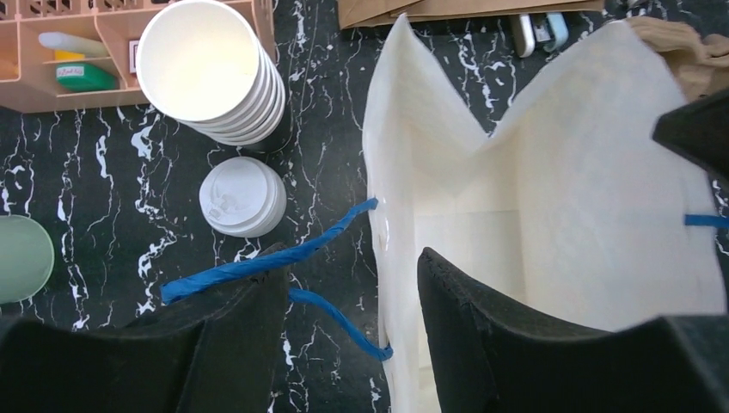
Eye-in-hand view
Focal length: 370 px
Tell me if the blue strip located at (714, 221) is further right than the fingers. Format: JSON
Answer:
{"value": true}
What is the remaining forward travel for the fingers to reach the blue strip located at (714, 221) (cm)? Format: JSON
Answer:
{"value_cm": 1.6}
